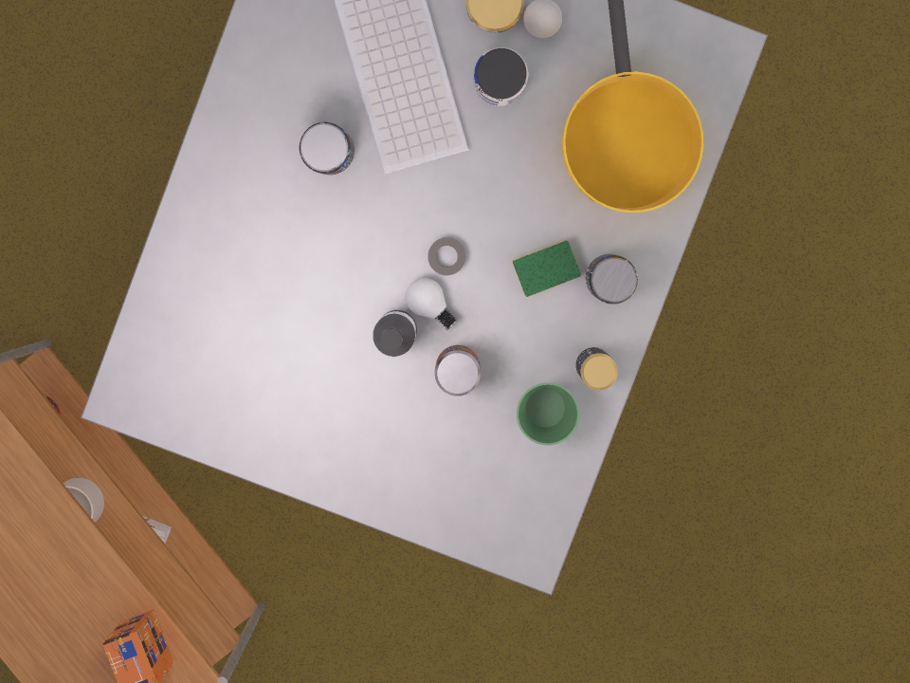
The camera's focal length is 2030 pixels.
Operator: Less than 1.5 m from the camera: is that where the bulb at (428, 301) is? Write 1 for yes and 0 for no.
Robot: 0
Operator: what depth is the spot at (574, 155) at
I need it in metres.
Robot: ~3.01 m
Operator: Depth estimate for the bottle at (394, 333), please. I need it in metres.
Robot: ~2.80 m
Operator: Estimate depth: the spot at (282, 300). I need it in metres.
Robot: ~3.03 m
Operator: the depth at the jar at (500, 76), in metres?
Robot: ~2.85 m
Operator: What's the straight distance from the jar at (500, 76) over to the spot at (160, 32), in metres?
Robot: ~1.23 m
Operator: How far apart, point to point, are the spot at (828, 67) and the bottle at (394, 333), in metres?
Robot: ~1.45 m
Operator: Tell me how far into the scene the spot at (596, 107) sits, measured from the camera. I need it in metres.
Robot: ~3.00 m
